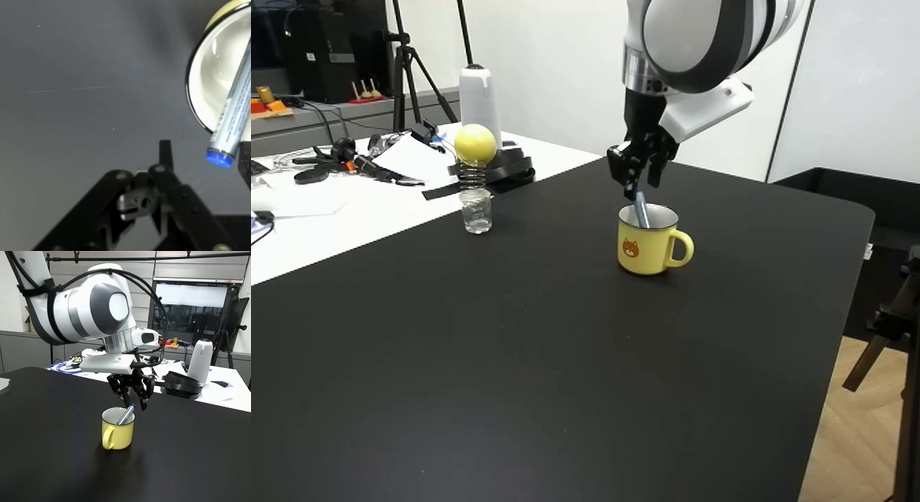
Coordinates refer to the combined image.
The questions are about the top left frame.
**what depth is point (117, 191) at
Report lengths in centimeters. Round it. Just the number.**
11

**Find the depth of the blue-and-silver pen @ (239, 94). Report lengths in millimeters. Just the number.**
146

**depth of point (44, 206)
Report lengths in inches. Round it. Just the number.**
18

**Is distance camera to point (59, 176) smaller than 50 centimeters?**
yes

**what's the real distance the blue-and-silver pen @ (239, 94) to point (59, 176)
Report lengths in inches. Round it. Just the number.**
12

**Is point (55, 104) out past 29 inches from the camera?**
no

